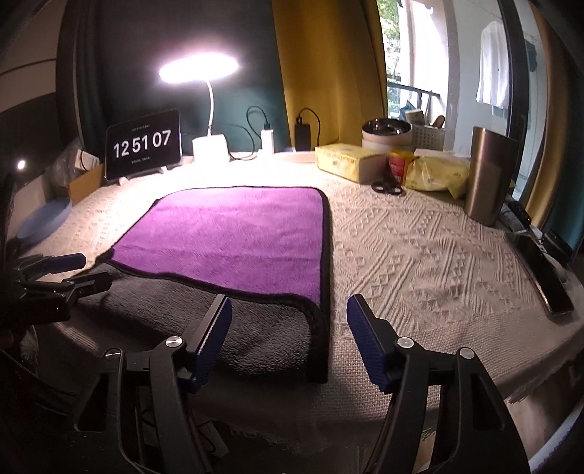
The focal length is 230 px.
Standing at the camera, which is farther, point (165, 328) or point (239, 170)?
point (239, 170)

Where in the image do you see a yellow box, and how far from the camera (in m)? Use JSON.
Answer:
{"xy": [347, 160], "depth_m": 0.397}

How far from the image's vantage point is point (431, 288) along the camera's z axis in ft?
0.593

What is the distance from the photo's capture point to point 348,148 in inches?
16.96

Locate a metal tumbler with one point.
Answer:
(489,175)

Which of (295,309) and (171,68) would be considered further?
(171,68)

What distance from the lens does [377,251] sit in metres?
0.236

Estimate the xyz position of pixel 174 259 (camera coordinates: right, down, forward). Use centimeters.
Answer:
(-13.2, 2.4, 23.1)

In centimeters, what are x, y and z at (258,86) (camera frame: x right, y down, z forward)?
(-8.2, -39.3, 48.1)

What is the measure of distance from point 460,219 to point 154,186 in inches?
24.18

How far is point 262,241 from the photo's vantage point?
25.4 cm

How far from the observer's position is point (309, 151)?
52.3 cm

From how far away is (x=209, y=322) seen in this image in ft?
0.286

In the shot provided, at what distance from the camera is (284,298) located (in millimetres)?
159

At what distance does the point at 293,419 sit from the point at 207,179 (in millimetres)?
463

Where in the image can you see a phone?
[544,270]

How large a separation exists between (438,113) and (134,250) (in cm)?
255.5

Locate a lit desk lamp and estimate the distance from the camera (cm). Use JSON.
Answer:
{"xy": [208, 146], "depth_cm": 52.4}

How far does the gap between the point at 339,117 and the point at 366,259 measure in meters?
0.435

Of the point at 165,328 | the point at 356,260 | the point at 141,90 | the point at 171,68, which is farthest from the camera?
the point at 141,90

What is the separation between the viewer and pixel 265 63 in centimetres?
44.3
